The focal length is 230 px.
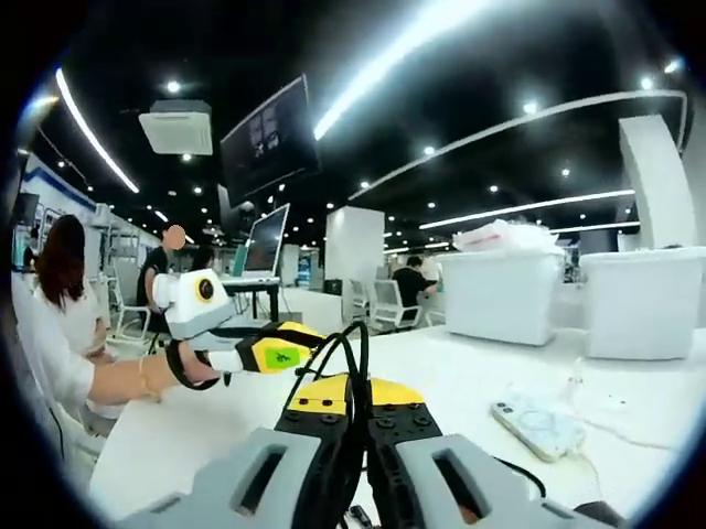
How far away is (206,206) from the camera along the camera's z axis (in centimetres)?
457.1

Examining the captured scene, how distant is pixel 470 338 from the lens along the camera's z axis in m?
0.70

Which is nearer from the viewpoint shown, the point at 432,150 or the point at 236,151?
the point at 236,151

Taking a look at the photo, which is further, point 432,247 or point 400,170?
point 432,247

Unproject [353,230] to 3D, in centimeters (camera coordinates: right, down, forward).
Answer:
(-28.3, -78.8, 526.1)

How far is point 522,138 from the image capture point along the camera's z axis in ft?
8.08

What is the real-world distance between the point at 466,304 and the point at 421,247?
5.13 meters

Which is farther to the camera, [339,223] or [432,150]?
[339,223]

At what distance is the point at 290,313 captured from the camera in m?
2.02

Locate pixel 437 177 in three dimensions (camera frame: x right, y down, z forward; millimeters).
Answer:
(1350, -1660, 4059)

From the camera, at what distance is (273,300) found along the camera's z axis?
0.88 metres

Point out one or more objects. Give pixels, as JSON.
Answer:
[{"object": "thin white cord", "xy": [632, 441]}, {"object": "cable", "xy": [350, 362]}]

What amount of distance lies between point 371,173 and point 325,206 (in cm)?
187.9

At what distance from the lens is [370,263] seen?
5.29 m

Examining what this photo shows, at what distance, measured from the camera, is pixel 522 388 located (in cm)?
30.1

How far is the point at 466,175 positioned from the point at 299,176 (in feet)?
13.13

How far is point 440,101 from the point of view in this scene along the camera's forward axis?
2.20 m

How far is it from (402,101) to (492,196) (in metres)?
3.15
